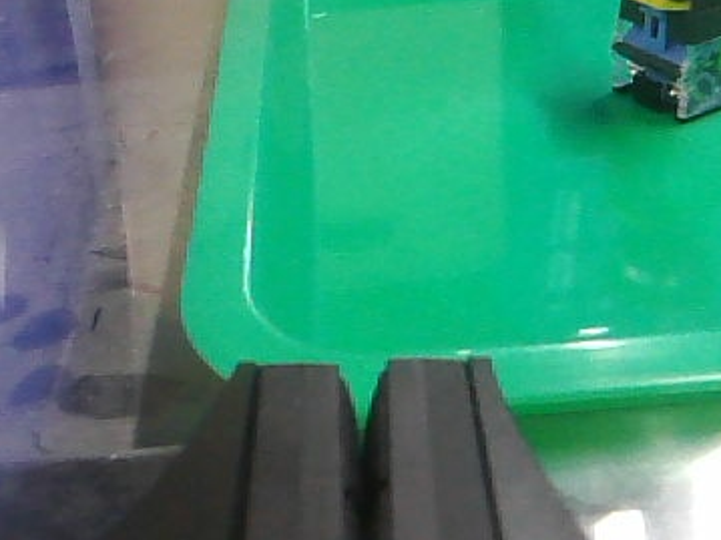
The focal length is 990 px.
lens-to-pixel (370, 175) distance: 10.8 in
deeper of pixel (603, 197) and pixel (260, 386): pixel (603, 197)
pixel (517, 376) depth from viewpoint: 6.5 in
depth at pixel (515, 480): 3.5 in
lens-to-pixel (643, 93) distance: 11.5 in
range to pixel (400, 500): 3.4 in
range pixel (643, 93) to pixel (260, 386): 8.6 in
